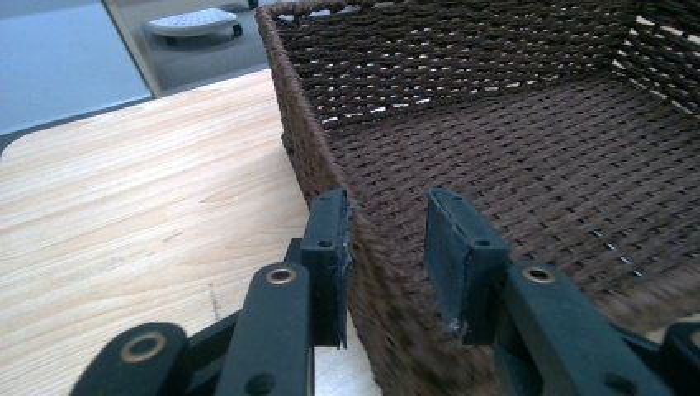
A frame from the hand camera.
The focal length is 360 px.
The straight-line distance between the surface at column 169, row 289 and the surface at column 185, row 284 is 11 millimetres.
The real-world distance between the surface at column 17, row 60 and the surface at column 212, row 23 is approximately 781 millimetres.
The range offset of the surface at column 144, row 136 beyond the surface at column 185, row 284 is 110 millimetres.
